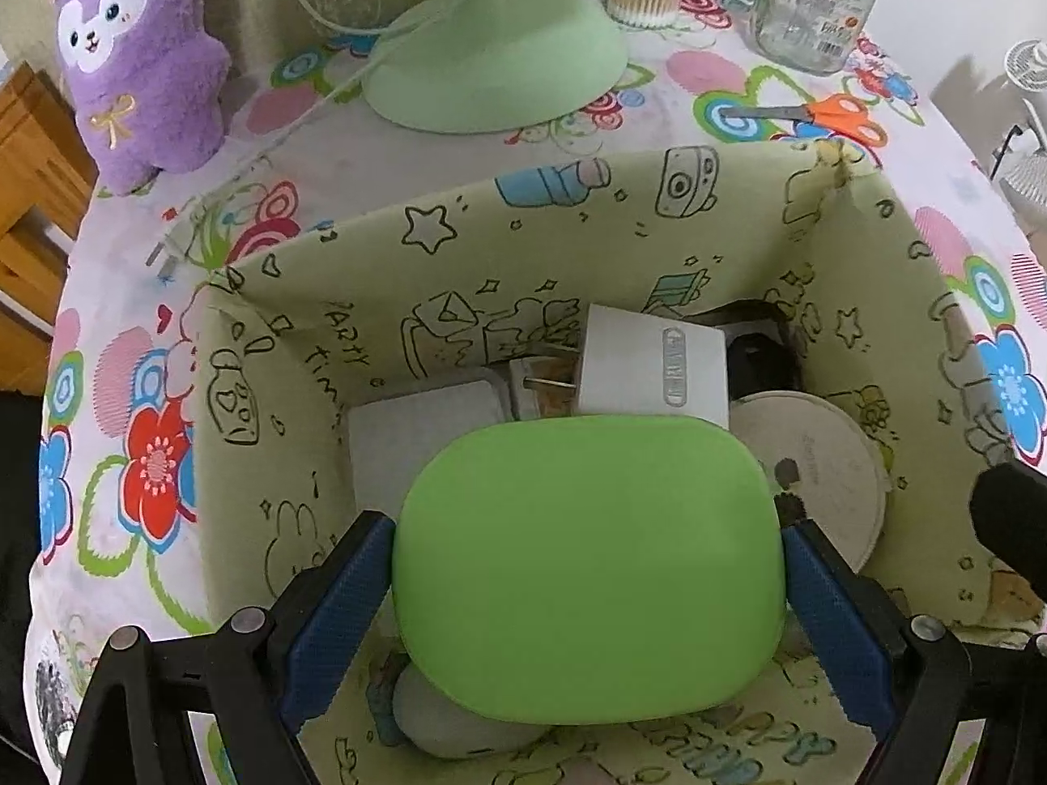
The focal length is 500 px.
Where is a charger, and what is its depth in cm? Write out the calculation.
Pixel: (640, 364)
Edge pixels: (580, 358), (725, 373)
Span in pixels = √((725 - 580)² + (373 - 358)²) = 146 px
Real span ≈ 4.5 cm
Distance = focal length × real span / span in pixels = 500 × 4.5 / 146 = 15.4 cm
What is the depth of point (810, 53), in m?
0.27
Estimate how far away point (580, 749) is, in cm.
10.7
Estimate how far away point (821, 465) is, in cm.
14.6
